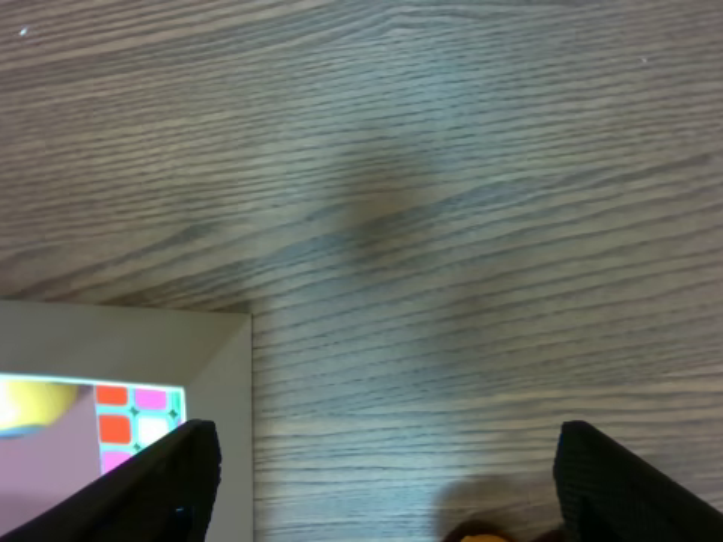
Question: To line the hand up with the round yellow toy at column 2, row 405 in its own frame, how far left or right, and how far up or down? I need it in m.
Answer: Left 0.179 metres and down 0.083 metres

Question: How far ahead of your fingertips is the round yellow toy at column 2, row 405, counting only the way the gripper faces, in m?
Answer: 0.109 metres

